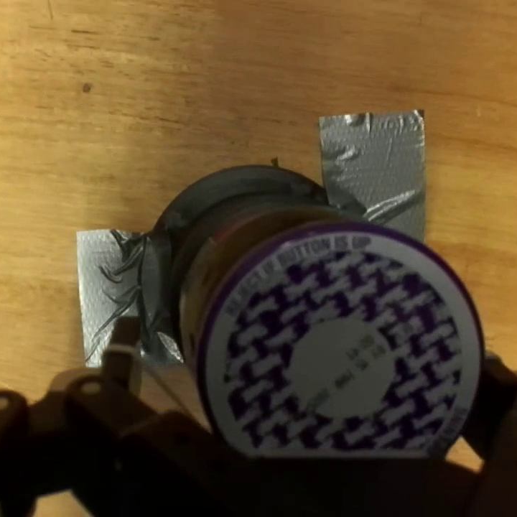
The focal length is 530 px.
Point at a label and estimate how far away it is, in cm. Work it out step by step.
Pixel: (341, 350)
Endpoints: (200, 339), (482, 341)
Span in the image = √((482 - 200)² + (341 - 339)²) = 282 px
True span ≈ 6.4 cm
Distance from the camera = focal length × true span / span in the image = 530 × 6.4 / 282 = 12.0 cm
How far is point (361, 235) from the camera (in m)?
0.12
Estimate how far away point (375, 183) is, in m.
0.25
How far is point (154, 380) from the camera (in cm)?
26.6
